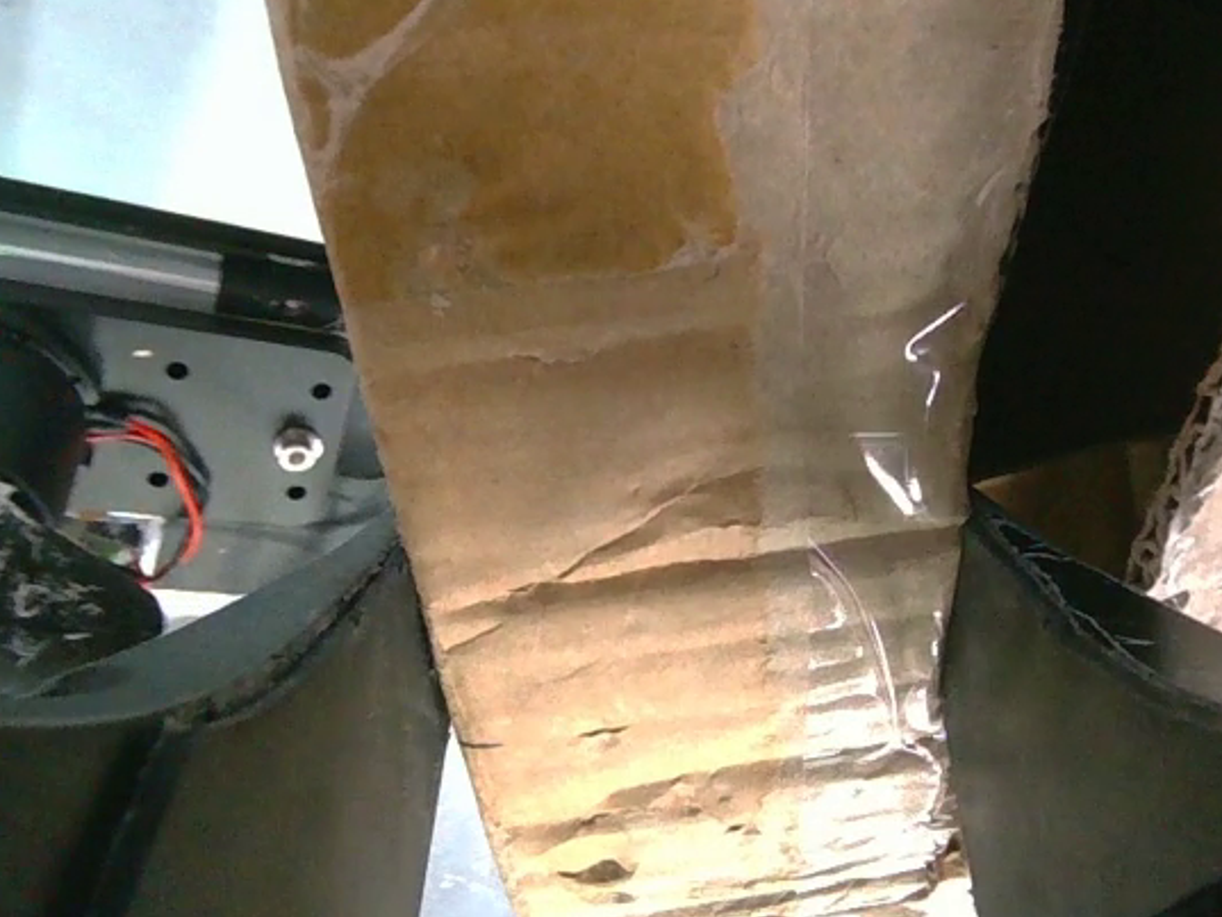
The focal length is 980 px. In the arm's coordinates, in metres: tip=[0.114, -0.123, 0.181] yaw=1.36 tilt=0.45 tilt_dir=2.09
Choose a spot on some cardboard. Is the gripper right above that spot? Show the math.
Cardboard: at (667, 51)
Where the gripper would land: (703, 493)
Offset right in the picture ≈ -0.013 m
Offset up in the picture ≈ 0.075 m
Picture right, in the arm's axes = (cos(yaw), sin(yaw)) = (cos(1.36), sin(1.36)) = (0.209, 0.978)
Picture up, in the arm's axes = (-sin(yaw), cos(yaw)) = (-0.978, 0.209)
Move = offset right × picture right + offset up × picture up = -0.013 × (0.209, 0.978) + 0.075 × (-0.978, 0.209) = (-0.076, 0.003) m
New position = tip + move = (0.114, -0.123) + (-0.076, 0.003) = (0.038, -0.120) m
Length of the move = √((-0.076)² + 0.003²) = 0.076 m
Lined up (within 0.02 m)? 0.076 ≥ 0.02, so no
